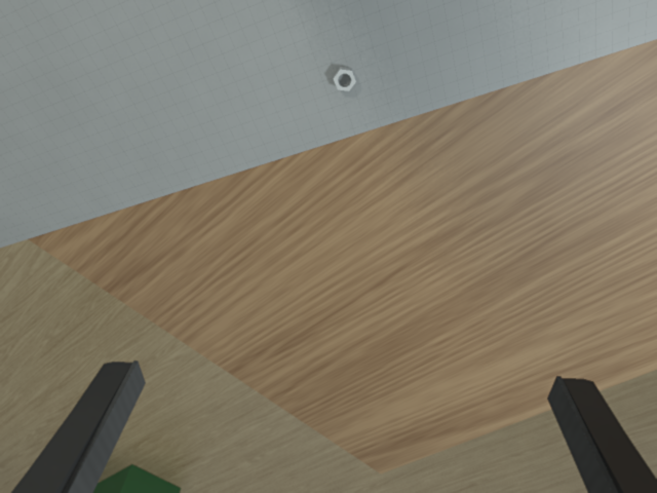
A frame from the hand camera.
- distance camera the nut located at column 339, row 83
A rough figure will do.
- approx. 29 cm
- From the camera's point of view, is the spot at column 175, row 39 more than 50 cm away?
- no
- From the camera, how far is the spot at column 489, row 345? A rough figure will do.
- approx. 43 cm
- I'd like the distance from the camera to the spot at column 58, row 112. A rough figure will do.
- approx. 31 cm
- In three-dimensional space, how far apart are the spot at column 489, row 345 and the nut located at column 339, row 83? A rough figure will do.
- approx. 29 cm
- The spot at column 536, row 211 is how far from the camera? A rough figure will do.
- approx. 34 cm
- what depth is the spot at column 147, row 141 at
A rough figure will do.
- approx. 32 cm
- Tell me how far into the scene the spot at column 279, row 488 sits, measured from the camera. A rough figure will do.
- approx. 248 cm
